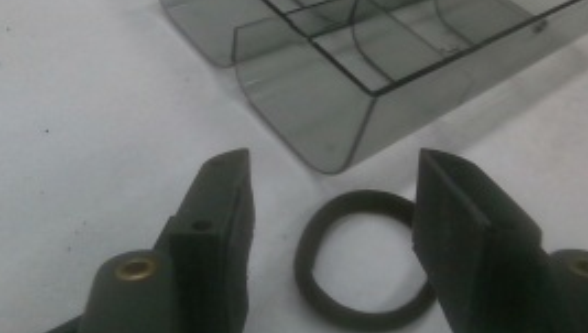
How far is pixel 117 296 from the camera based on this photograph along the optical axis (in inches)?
2.59

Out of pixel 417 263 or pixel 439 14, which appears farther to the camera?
pixel 439 14

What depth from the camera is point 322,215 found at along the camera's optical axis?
0.152 meters

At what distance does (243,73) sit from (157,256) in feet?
0.359

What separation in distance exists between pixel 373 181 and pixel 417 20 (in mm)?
106

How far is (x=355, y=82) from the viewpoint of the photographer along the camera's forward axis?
12.6 cm

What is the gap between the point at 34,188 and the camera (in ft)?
0.460

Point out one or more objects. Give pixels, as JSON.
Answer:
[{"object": "black rubber ring", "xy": [366, 314]}]

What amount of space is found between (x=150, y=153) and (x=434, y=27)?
0.500 ft

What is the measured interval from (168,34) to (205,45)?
21mm

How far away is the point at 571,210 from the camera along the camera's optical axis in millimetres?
175

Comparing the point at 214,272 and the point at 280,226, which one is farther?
the point at 280,226

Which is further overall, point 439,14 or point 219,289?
point 439,14

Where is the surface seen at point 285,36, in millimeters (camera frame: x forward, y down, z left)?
(141, -38, 3)

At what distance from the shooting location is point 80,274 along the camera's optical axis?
0.127 metres

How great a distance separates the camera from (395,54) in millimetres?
192

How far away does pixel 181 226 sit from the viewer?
0.075 metres

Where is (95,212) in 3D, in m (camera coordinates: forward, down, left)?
(0.139, 0.014, 0.058)
